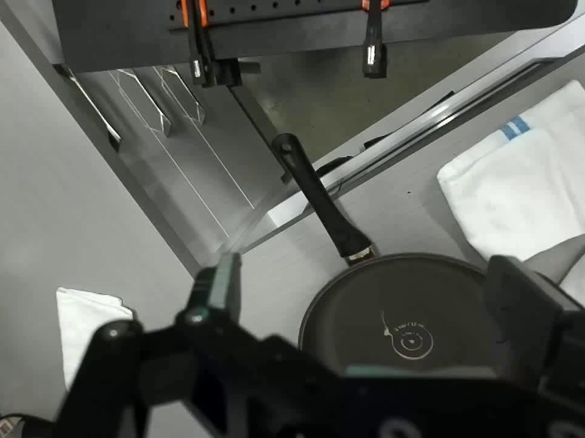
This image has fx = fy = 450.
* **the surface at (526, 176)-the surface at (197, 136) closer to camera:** The surface at (526, 176).
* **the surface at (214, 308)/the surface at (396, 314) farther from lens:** The surface at (396, 314).
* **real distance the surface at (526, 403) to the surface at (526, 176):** 51.6 cm.
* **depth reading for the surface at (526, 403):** 9.1 cm.
